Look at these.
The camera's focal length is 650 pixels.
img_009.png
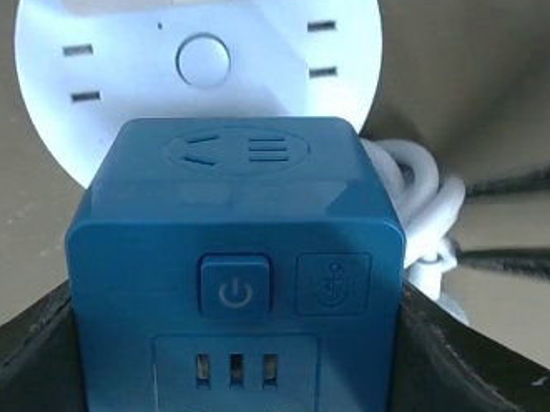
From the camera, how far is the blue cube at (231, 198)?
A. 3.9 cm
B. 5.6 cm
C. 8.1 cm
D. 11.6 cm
D
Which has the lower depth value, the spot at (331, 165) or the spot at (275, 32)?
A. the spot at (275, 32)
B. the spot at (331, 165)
B
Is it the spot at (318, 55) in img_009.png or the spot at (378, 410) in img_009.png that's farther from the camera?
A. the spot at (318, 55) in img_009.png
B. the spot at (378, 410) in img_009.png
A
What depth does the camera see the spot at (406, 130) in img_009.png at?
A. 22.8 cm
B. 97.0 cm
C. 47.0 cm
A
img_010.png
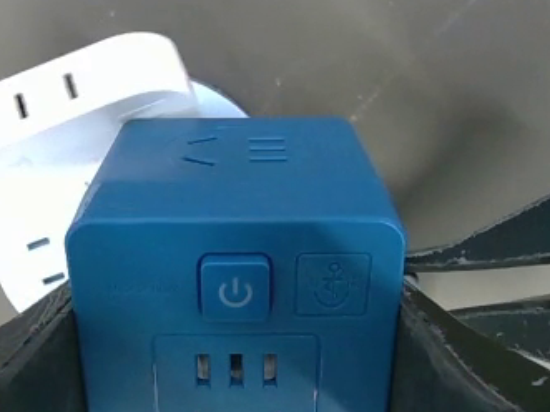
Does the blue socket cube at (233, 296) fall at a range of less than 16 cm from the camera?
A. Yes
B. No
A
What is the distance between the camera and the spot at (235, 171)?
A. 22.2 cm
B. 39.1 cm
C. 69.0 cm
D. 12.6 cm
D
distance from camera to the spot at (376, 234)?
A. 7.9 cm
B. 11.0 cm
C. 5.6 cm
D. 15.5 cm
B
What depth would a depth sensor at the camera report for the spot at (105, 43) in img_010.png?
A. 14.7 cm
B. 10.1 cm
A
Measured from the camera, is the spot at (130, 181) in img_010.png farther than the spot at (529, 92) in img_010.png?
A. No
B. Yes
A
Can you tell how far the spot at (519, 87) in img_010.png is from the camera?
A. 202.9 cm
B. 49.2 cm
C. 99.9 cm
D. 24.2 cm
D
